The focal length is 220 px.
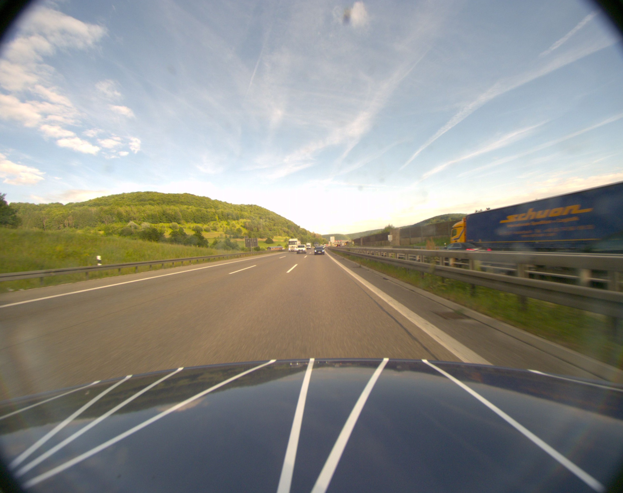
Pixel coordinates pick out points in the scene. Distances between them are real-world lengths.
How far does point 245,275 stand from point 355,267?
784 cm

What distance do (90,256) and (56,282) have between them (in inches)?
212

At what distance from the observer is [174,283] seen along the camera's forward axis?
10.8 meters

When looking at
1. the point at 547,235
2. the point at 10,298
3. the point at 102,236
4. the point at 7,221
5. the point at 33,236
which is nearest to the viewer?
the point at 10,298

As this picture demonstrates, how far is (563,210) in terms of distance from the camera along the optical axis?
42.2ft

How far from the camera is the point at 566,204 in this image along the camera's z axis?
12680 millimetres

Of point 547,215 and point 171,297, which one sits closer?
point 171,297

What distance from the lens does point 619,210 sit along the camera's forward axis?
10.5 m

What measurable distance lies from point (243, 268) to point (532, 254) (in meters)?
20.5

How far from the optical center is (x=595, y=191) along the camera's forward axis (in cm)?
1131

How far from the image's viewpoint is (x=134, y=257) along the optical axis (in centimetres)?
1940

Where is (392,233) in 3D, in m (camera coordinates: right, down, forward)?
(25.26, -4.75, 69.01)

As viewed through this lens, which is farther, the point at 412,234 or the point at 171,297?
the point at 412,234

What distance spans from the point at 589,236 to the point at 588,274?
14.0 metres

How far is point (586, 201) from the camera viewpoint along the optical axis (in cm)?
1172

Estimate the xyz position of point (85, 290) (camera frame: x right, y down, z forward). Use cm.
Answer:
(-969, 179, 934)

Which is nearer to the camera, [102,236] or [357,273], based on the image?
[357,273]

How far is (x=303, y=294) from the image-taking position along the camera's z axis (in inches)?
297

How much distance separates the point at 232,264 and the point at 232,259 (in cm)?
930

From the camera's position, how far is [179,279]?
477 inches

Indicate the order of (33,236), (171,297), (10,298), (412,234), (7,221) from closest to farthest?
(171,297)
(10,298)
(33,236)
(7,221)
(412,234)

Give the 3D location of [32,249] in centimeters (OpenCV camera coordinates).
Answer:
(-1895, 1, 1482)

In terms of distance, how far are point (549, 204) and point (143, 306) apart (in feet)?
70.4
